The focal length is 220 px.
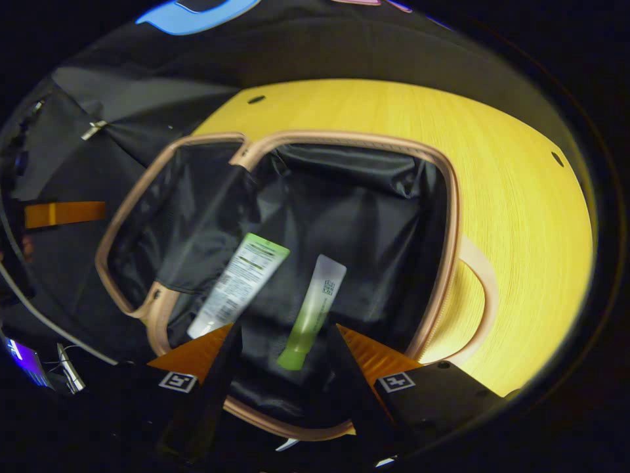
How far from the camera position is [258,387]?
14.7cm

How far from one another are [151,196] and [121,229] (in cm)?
8.6

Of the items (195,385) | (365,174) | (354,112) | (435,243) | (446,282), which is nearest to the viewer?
(195,385)

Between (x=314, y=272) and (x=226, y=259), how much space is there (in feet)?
0.34

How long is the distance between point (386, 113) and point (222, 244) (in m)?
0.38

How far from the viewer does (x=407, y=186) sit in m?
0.21

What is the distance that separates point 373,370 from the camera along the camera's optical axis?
7.8 cm

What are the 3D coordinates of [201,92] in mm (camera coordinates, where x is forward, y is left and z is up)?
(475, 353, 572)

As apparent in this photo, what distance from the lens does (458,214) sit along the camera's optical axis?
0.14 m

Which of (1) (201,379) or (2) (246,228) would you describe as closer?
(1) (201,379)

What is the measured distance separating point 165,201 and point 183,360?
0.29 metres

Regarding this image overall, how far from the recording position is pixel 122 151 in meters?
0.41

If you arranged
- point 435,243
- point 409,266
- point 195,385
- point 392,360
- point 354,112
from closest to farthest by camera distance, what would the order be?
1. point 195,385
2. point 392,360
3. point 435,243
4. point 409,266
5. point 354,112

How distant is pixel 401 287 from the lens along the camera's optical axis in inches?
6.66

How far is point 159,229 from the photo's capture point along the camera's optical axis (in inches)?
9.33

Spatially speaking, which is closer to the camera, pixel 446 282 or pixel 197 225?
pixel 446 282

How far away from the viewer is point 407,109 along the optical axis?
313 millimetres

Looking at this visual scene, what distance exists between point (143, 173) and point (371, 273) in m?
0.83

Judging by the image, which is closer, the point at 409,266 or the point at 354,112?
the point at 409,266

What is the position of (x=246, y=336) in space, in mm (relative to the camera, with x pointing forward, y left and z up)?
(196, 71, -124)

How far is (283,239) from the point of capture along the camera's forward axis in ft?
0.78

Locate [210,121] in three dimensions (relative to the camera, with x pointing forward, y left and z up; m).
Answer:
(0.480, 0.291, 0.399)

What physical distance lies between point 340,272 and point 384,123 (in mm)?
306
